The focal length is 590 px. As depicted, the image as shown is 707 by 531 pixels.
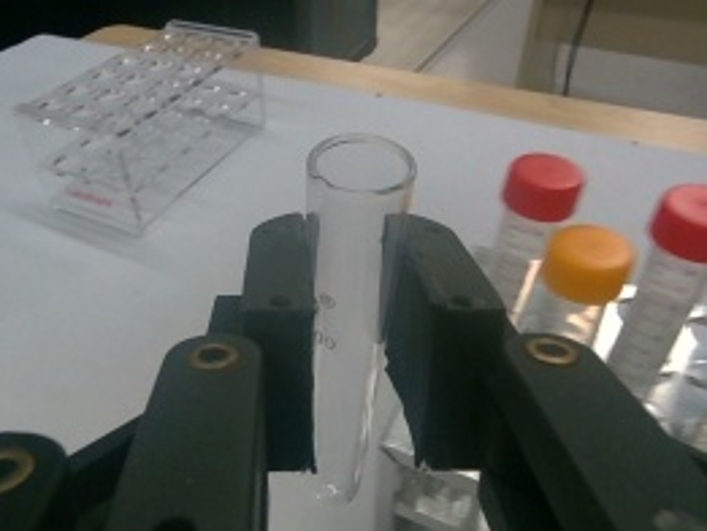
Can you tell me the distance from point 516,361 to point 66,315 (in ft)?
0.96

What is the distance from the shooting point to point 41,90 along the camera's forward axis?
1.698ft

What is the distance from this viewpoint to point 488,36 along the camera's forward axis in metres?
2.49

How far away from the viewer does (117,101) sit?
0.35m

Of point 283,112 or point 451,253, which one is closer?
point 451,253

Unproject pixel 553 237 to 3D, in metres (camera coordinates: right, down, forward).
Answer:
(0.051, -0.007, 0.157)

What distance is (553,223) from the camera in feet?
0.56

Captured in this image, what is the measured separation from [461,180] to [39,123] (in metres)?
0.27

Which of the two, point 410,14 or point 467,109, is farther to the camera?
point 410,14

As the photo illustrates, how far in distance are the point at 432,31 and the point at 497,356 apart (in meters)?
2.68

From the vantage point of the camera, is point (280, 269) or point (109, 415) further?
point (109, 415)

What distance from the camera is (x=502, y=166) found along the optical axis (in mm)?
424

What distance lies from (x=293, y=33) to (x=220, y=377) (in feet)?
5.47

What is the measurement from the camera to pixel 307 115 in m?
0.48

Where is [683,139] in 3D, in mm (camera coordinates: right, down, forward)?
(264, -101, 494)

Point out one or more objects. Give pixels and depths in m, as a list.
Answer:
- metal tube rack (434,521): 0.189 m

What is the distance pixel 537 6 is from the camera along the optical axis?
1509 millimetres

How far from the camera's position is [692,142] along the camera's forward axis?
1.614ft
